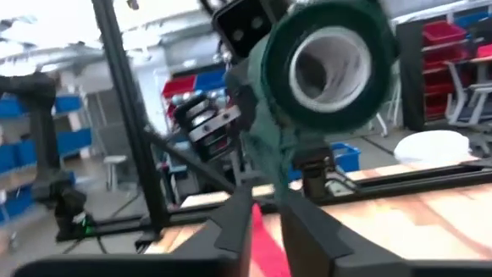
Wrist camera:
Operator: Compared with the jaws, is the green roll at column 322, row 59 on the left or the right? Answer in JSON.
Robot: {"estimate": "right"}
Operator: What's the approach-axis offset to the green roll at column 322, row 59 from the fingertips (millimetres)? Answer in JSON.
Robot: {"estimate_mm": 19}
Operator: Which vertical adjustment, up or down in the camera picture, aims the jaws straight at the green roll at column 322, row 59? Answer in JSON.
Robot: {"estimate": "up"}
